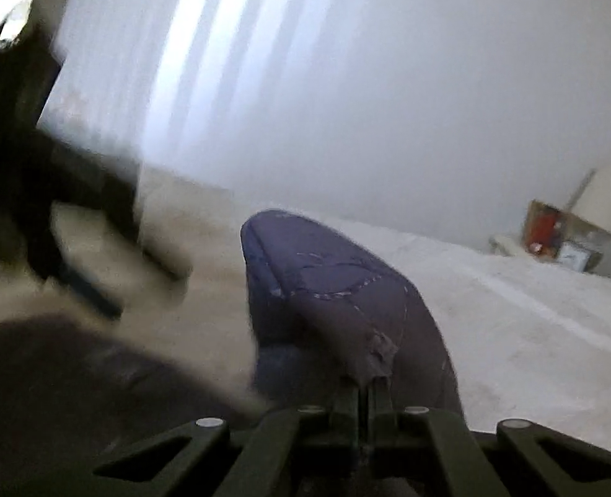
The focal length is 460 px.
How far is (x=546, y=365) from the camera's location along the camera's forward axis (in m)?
0.479

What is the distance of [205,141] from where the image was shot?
1441mm

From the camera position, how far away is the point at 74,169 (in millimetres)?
216

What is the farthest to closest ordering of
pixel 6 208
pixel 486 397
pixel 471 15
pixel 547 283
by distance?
pixel 471 15, pixel 547 283, pixel 486 397, pixel 6 208

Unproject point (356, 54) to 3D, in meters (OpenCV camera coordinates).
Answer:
(0.144, -0.615, 1.378)

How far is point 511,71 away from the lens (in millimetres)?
1403

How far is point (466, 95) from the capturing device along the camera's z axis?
142.9 cm

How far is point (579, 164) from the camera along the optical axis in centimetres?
149.9

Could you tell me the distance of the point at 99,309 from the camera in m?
0.287

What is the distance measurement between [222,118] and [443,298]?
1065mm

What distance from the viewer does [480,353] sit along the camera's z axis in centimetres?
46.9

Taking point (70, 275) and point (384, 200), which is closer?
point (70, 275)

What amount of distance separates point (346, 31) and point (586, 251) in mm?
1069

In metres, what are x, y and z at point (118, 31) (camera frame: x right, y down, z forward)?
(-0.680, -0.769, 1.435)

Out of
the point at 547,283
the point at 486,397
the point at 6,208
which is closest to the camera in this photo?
the point at 6,208

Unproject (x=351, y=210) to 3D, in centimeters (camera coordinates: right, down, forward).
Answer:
(14.8, -12.7, 152.8)

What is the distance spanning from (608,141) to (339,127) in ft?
3.384

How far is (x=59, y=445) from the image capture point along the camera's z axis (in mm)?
213

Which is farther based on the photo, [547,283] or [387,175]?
[387,175]

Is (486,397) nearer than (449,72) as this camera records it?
Yes

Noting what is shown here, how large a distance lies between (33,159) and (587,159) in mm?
1765

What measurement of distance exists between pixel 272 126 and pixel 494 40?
793 mm

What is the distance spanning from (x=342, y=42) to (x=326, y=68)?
99 mm
